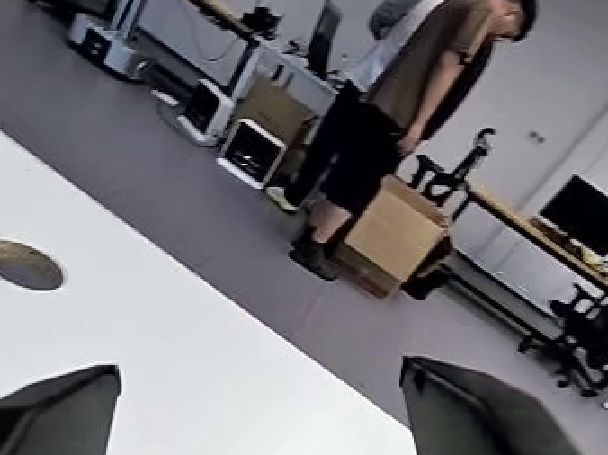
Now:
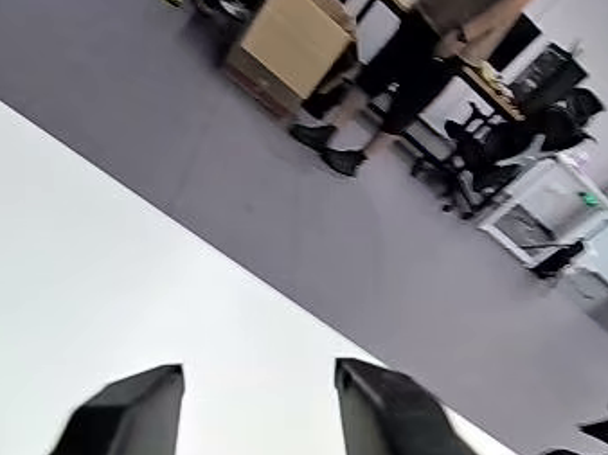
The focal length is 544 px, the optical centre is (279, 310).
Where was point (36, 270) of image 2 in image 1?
[182, 335]
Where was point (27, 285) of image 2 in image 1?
[175, 342]
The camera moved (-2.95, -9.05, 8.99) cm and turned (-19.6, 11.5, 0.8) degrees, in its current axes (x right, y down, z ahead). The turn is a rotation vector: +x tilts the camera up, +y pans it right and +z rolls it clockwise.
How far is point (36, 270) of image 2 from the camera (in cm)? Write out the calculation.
Same point in image 1: (182, 335)
Lens distortion: small
With the camera's turn undone = (182, 335) rotated by (19.6, -11.5, -0.8) degrees = (54, 141)
Shift in y = 141 - 270 = -129 px
Pixels from centre = 141 - 310 = -169 px
Depth = (focal length * move down - pixels from centre * move ahead) / shift = (544 * (-9.05) - (-169) * 8.99) / (-129) = (-4923.2 - (-1519.31)) / (-129) = -3403.89 / (-129) = 26.4 cm
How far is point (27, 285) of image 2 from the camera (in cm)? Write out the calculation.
Same point in image 1: (175, 342)
Lens distortion: small
With the camera's turn undone = (175, 342) rotated by (19.6, -11.5, -0.8) degrees = (47, 149)
Shift in y = 149 - 285 = -136 px
Pixels from centre = 149 - 310 = -161 px
Depth = (focal length * move down - pixels from centre * move ahead) / shift = (544 * (-9.05) - (-161) * 8.99) / (-136) = (-4923.2 - (-1447.39)) / (-136) = -3475.81 / (-136) = 25.6 cm
